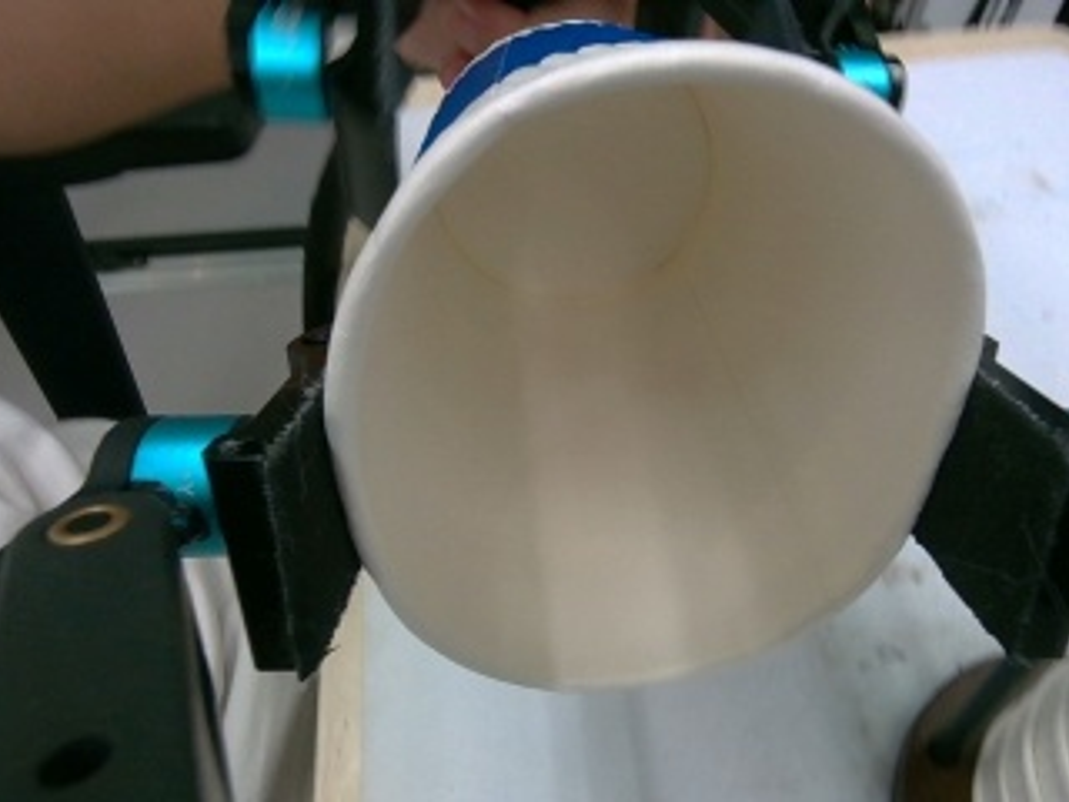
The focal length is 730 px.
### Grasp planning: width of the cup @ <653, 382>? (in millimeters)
roughly 74 mm

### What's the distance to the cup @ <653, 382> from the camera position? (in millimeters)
That's 136 mm.

